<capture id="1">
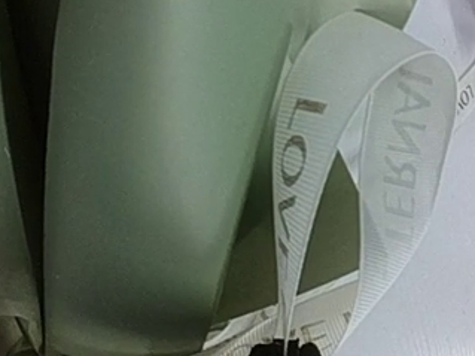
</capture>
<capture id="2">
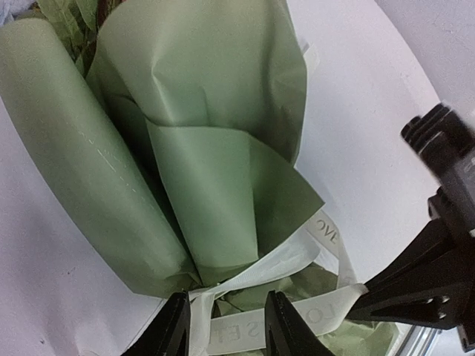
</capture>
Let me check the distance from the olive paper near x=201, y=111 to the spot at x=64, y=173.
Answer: I get 0.073 m.
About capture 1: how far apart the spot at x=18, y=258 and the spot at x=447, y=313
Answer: 0.276 m or so.
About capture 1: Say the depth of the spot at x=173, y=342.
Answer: It's roughly 0.103 m from the lens.
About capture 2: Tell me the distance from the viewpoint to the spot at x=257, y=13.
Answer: Approximately 0.112 m.
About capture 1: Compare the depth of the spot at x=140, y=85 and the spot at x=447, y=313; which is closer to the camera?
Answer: That's the spot at x=140, y=85.
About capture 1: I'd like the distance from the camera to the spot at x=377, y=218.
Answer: About 0.123 m from the camera.
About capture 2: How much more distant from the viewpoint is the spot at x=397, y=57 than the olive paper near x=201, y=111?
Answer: Something like 0.276 m.
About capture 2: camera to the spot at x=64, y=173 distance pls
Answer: 0.106 m, roughly.
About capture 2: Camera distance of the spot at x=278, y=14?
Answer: Maybe 0.127 m.
